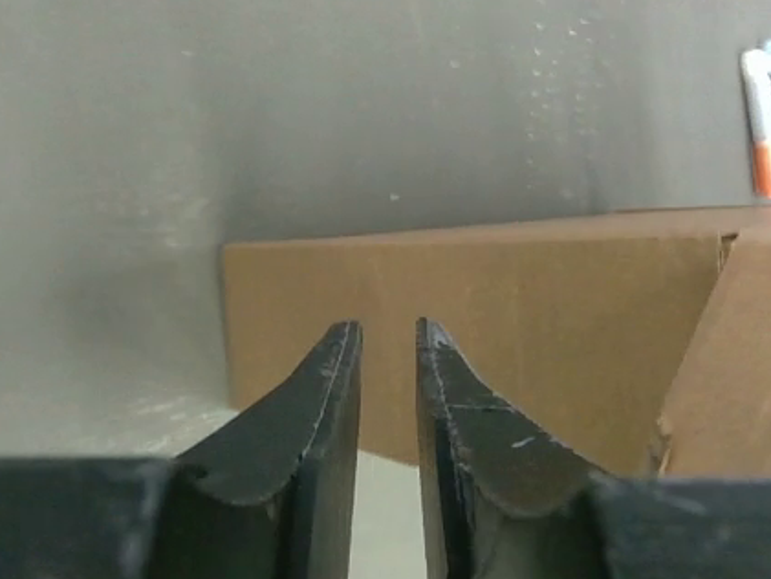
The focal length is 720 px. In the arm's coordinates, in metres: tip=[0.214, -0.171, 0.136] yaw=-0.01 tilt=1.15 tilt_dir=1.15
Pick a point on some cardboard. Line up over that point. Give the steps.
Cardboard: at (574, 316)
Going straight down, the gripper lands at: (148, 334)
Gap right in the picture ≈ 0.029 m
Gap up in the picture ≈ 0.004 m
Picture right, in the arm's axes = (cos(yaw), sin(yaw)) = (cos(-0.01), sin(-0.01)) = (1.000, -0.010)
Picture up, in the arm's axes = (-sin(yaw), cos(yaw)) = (0.010, 1.000)
Move = gap right × picture right + gap up × picture up = 0.029 × (1.000, -0.010) + 0.004 × (0.010, 1.000) = (0.029, 0.004) m
New position = tip + move = (0.214, -0.171) + (0.029, 0.004) = (0.243, -0.167) m
Distance to move = √(0.029² + 0.004²) = 0.029 m
Lined up before moving (within 0.02 m)? 0.029 ≥ 0.02, so no
